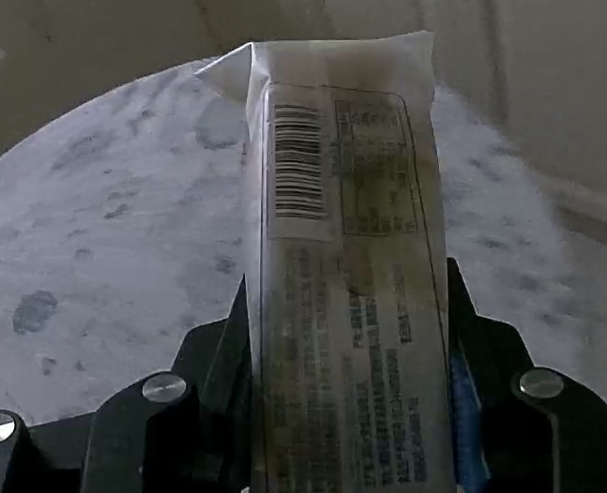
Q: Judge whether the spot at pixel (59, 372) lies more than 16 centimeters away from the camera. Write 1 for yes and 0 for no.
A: 1
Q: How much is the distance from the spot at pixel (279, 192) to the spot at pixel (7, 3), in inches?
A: That's roughly 50.2 inches.
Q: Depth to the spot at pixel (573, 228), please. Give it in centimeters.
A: 108.5 centimeters or so.
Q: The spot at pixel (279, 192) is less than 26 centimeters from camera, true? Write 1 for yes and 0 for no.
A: 1
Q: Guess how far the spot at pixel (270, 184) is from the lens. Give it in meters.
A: Its depth is about 0.112 meters.
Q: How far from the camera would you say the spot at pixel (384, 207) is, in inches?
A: The spot at pixel (384, 207) sits about 4.3 inches away.
